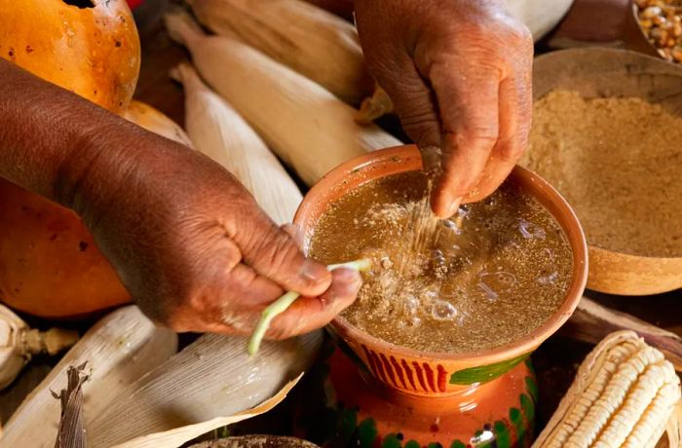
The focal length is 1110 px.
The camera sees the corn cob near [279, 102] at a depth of 33.4 inches.
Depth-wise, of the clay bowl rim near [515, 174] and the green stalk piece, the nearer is the green stalk piece.
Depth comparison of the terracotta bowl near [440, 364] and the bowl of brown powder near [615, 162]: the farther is the bowl of brown powder.
